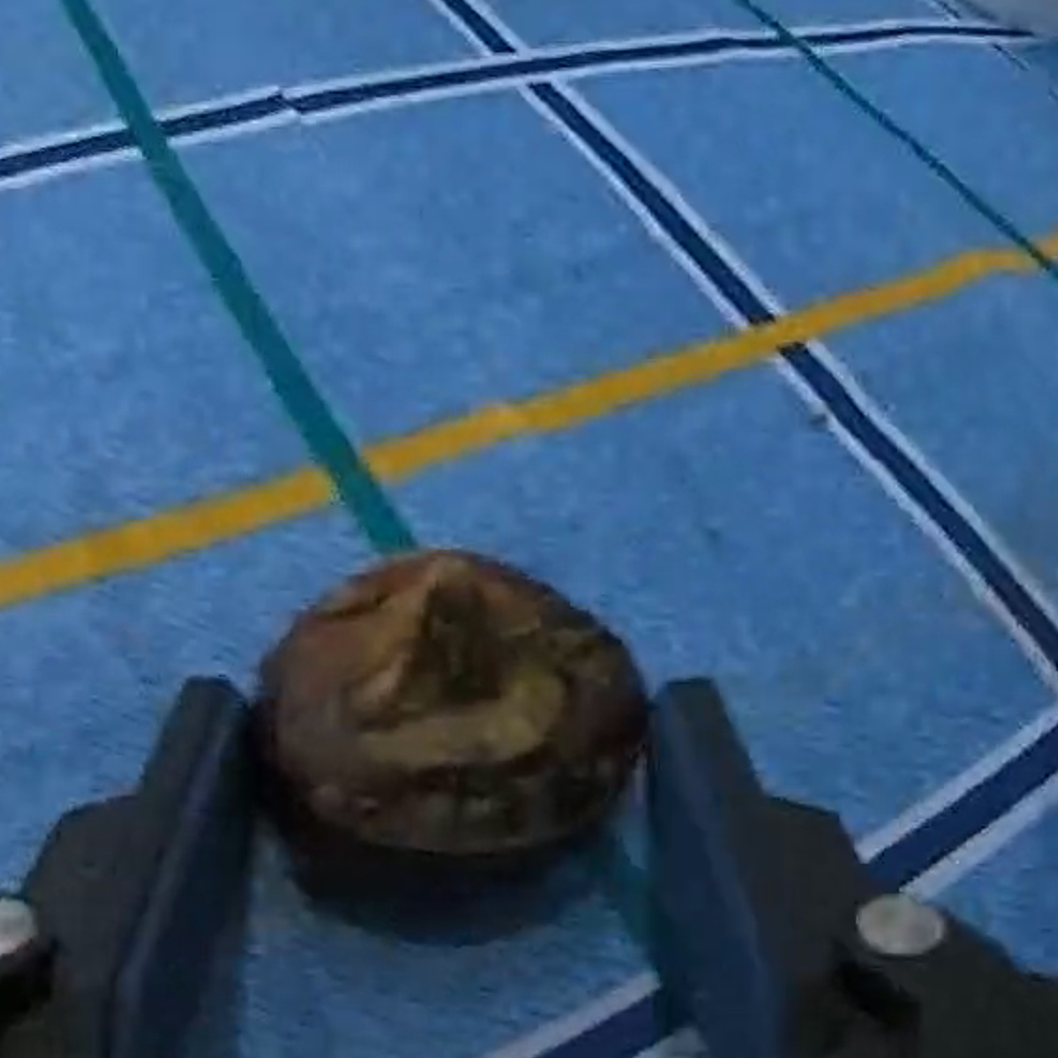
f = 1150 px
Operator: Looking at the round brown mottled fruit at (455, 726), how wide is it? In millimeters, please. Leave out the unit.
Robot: 39
